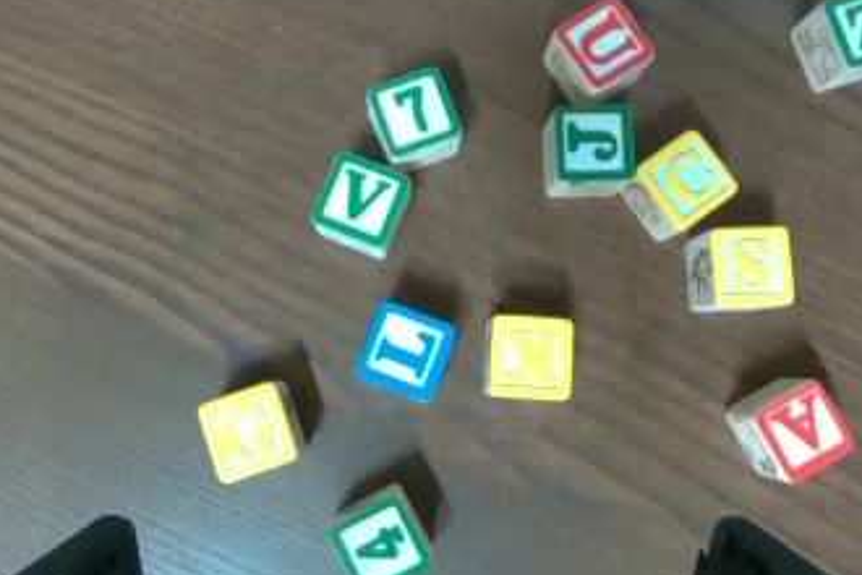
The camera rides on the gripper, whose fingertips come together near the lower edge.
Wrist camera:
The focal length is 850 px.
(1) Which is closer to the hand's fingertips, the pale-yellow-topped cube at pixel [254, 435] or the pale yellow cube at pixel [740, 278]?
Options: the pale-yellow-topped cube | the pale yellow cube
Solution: the pale-yellow-topped cube
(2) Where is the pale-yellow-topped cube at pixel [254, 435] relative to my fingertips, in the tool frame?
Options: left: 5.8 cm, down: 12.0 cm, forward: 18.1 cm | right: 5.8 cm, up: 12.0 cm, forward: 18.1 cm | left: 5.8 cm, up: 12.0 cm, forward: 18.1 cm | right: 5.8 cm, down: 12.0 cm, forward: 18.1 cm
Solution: left: 5.8 cm, down: 12.0 cm, forward: 18.1 cm
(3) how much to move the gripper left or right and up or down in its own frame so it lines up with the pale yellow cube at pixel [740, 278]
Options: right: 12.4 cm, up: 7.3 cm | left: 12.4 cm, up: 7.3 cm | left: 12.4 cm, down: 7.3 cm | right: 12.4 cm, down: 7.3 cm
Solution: right: 12.4 cm, down: 7.3 cm
